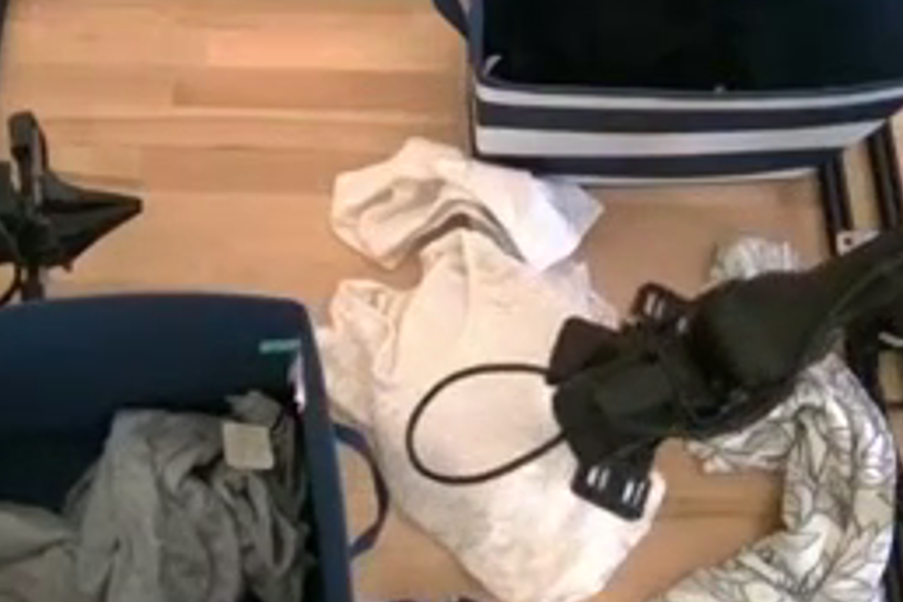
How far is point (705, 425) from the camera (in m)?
0.713
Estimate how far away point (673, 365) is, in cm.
72.9
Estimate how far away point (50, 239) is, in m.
0.849
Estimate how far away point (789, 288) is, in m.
0.694
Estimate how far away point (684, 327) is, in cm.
88.3
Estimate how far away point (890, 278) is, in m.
0.674
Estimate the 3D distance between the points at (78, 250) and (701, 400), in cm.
48.5
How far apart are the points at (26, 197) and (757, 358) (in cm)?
55.1
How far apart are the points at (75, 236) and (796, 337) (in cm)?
52.6
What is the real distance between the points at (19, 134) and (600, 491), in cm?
52.3
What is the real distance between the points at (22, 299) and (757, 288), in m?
0.518
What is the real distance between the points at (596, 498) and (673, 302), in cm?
17.0
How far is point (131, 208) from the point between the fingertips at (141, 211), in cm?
0.9
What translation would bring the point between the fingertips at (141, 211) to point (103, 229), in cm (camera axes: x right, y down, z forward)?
-2.7, 1.3, -1.6
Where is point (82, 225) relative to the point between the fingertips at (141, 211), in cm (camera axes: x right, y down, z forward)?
-4.2, 1.0, -1.9
